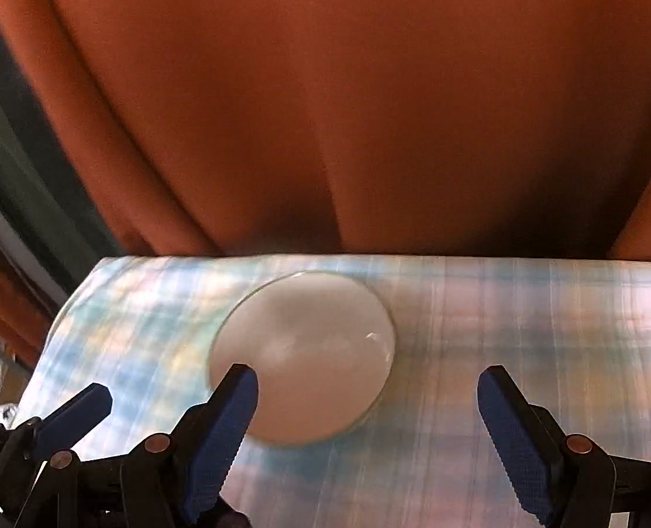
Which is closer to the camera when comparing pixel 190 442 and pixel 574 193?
pixel 190 442

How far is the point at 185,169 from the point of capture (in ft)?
1.057

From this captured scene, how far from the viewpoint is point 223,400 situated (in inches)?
3.74

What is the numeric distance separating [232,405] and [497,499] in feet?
0.631

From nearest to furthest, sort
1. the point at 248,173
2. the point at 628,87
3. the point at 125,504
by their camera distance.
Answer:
the point at 125,504
the point at 628,87
the point at 248,173

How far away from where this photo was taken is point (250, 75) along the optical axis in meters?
0.236

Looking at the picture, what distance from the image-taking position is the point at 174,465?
0.069m

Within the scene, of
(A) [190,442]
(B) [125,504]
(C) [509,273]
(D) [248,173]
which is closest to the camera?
(B) [125,504]

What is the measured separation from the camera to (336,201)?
325 millimetres

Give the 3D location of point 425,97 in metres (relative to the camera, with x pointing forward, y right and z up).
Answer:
(0.222, 0.065, 0.115)

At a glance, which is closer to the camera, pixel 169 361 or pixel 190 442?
pixel 190 442

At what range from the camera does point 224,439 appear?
8.8 cm

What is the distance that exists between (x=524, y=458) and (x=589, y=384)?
20.5cm

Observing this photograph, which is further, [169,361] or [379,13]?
[169,361]

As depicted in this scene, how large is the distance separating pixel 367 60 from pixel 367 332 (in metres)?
0.181

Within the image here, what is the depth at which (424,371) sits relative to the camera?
256mm

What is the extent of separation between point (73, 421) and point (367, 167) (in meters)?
0.267

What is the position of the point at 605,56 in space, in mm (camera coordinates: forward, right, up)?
(149, 170, 137)

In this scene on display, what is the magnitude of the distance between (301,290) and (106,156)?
9.80 inches

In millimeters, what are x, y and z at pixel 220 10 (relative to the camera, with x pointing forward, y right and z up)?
(194, -76, 171)

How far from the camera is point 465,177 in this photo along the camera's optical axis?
0.267 meters

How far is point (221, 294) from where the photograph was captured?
14.27 inches

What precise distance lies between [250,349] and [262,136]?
0.168m
